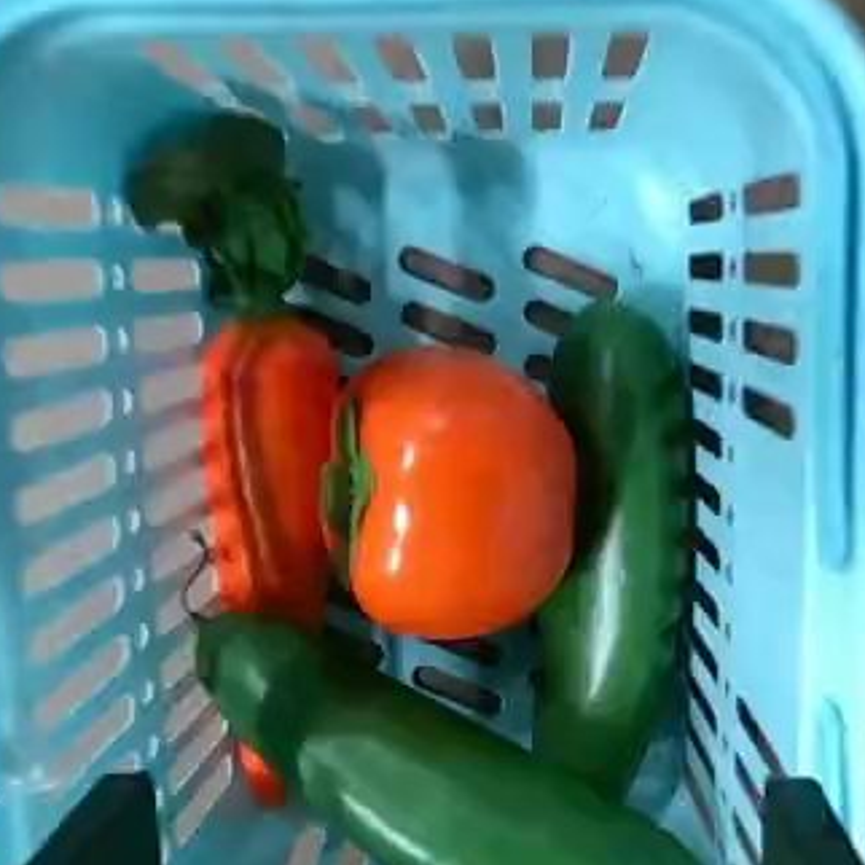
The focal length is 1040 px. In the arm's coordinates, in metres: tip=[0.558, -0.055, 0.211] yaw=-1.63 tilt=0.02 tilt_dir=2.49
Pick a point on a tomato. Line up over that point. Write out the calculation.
Tomato: at (452, 495)
Going straight down, the gripper lands at: (499, 567)
Error right in the image ~ -0.012 m
Error up in the image ~ 0.020 m
Image right, in the arm's axes = (cos(yaw), sin(yaw)) = (cos(-1.63), sin(-1.63)) = (-0.059, -0.998)
Image up, in the arm's axes = (-sin(yaw), cos(yaw)) = (0.998, -0.059)
Move = error right * image right + error up * image up = -0.012 * (-0.059, -0.998) + 0.020 * (0.998, -0.059) = (0.021, 0.011) m
Target = tip + move = (0.558, -0.055) + (0.021, 0.011) = (0.579, -0.044) m
Distance to move = sqrt(0.021**2 + 0.011**2) = 0.024 m
Lined up before the move (within 0.02 m)? 0.024 >= 0.02, so no
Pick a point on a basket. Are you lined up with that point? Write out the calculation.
Basket: at (844, 315)
Going straight down, the gripper lands at: (499, 567)
Error right in the image ~ 0.069 m
Error up in the image ~ 0.068 m
Image right, in the arm's axes = (cos(yaw), sin(yaw)) = (cos(-1.63), sin(-1.63)) = (-0.059, -0.998)
Image up, in the arm's axes = (-sin(yaw), cos(yaw)) = (0.998, -0.059)
Move = error right * image right + error up * image up = 0.069 * (-0.059, -0.998) + 0.068 * (0.998, -0.059) = (0.064, -0.073) m
Target = tip + move = (0.558, -0.055) + (0.064, -0.073) = (0.622, -0.128) m
Distance to move = sqrt(0.064**2 + (-0.073)**2) = 0.097 m
Lined up (within 0.02 m)? 0.097 >= 0.02, so no
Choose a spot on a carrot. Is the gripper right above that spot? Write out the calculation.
Carrot: at (267, 474)
Going straight down, the gripper lands at: (499, 567)
Error right in the image ~ -0.072 m
Error up in the image ~ 0.019 m
Image right, in the arm's axes = (cos(yaw), sin(yaw)) = (cos(-1.63), sin(-1.63)) = (-0.059, -0.998)
Image up, in the arm's axes = (-sin(yaw), cos(yaw)) = (0.998, -0.059)
Move = error right * image right + error up * image up = -0.072 * (-0.059, -0.998) + 0.019 * (0.998, -0.059) = (0.023, 0.071) m
Target = tip + move = (0.558, -0.055) + (0.023, 0.071) = (0.581, 0.016) m
Distance to move = sqrt(0.023**2 + 0.071**2) = 0.075 m
Lined up (within 0.02 m)? 0.075 >= 0.02, so no
